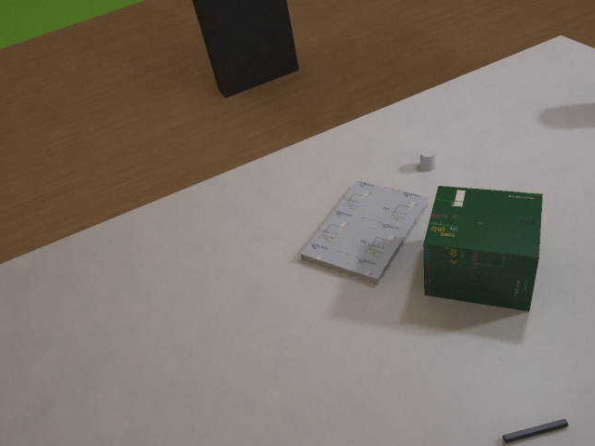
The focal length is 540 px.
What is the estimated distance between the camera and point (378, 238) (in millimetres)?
798

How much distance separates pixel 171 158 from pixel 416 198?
206.1 centimetres

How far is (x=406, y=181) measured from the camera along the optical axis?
90.2cm

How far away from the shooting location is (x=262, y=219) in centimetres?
89.2

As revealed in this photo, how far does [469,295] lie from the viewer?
0.69 metres

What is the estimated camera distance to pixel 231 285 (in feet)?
2.61

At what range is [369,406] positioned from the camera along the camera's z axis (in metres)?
0.62

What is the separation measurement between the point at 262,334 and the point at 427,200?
329 millimetres

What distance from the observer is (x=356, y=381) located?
64.6cm

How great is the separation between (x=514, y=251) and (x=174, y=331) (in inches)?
17.73

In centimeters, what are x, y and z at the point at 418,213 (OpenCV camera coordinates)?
(18.2, -1.5, 82.3)

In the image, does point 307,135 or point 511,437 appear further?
point 307,135

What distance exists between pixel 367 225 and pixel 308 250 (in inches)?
3.89

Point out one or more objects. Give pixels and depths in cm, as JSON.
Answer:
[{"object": "box", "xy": [482, 246], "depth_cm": 64.1}, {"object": "book", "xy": [365, 231], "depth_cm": 81.2}]

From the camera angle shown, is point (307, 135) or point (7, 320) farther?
point (307, 135)

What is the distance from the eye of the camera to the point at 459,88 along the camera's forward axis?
1086mm

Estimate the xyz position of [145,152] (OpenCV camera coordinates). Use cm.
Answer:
(-78.9, -36.5, 280.2)

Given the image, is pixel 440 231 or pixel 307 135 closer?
pixel 440 231
